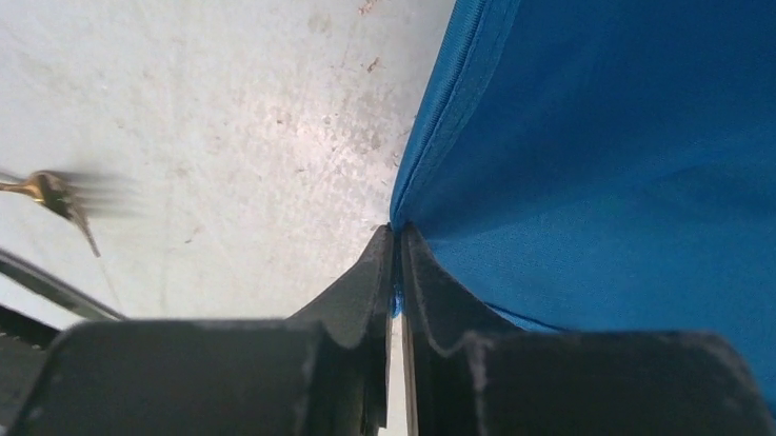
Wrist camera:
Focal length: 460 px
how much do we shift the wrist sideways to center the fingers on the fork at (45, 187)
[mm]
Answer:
163 mm to the left or so.
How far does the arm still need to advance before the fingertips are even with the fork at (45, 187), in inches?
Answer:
Around 1.9 in to go.
